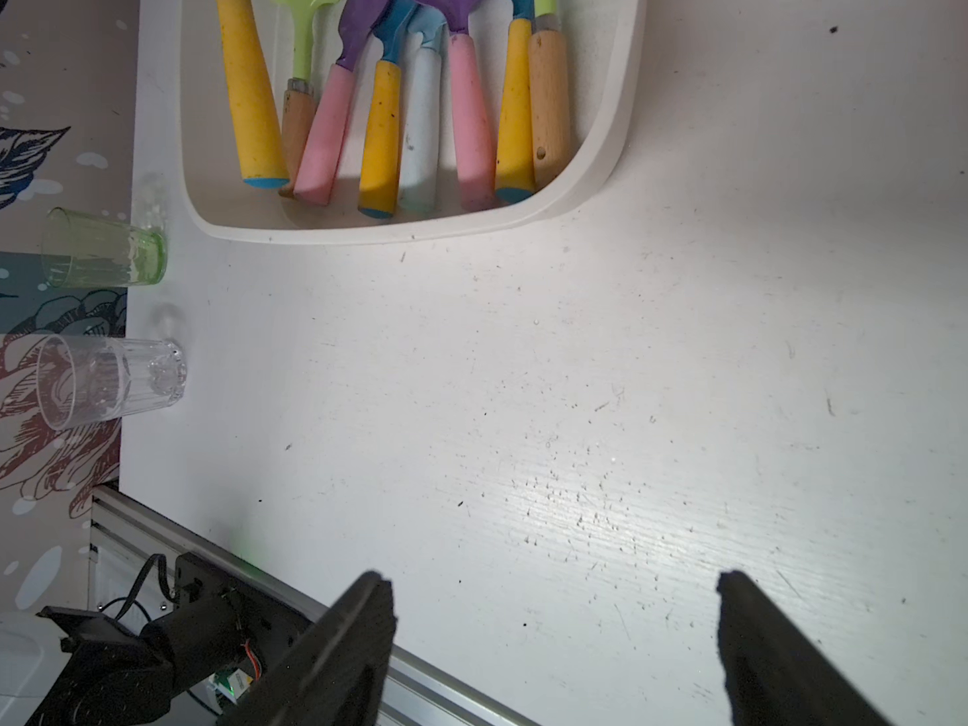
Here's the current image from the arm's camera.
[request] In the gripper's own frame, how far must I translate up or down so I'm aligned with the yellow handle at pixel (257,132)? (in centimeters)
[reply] Move 7.2 cm up.
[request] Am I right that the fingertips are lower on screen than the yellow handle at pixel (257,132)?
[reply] Yes.
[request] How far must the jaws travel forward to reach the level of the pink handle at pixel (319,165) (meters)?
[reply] About 0.308 m along the axis.
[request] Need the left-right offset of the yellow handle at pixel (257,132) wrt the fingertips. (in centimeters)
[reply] It comes to 17.2 cm left.
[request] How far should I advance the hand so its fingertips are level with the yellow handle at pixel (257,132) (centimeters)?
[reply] Roughly 21.8 cm.
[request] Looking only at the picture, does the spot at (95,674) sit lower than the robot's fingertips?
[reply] Yes.
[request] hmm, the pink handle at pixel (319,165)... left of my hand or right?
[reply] Left.
